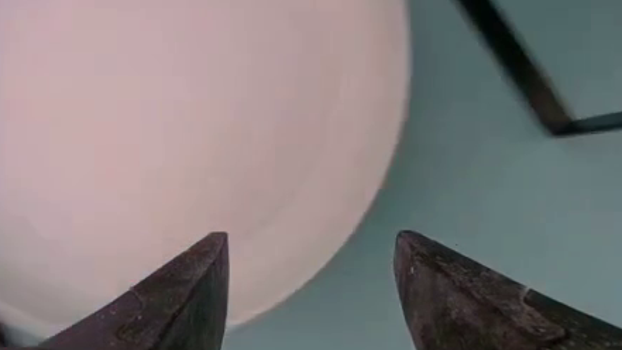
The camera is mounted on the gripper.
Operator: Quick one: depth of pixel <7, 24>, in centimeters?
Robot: 17.5
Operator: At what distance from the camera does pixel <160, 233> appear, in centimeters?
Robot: 17.4
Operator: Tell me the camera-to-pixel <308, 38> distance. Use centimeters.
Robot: 16.9
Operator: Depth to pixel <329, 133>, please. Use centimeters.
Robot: 17.2
